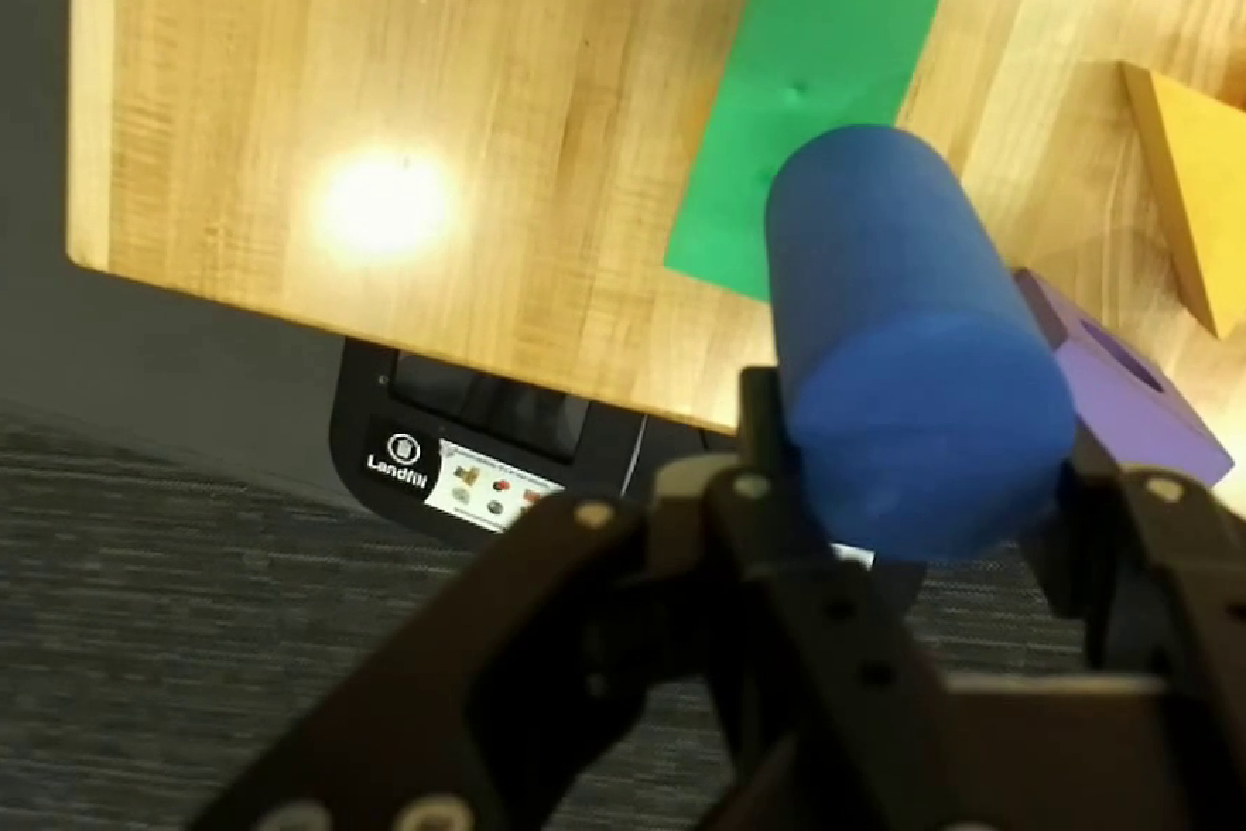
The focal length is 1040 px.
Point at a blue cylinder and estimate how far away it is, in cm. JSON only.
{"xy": [918, 373], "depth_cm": 13.4}
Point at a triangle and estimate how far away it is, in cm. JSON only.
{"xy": [1239, 175], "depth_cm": 35.5}
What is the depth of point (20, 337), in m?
1.637
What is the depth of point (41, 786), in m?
1.973
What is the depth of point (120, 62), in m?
0.428
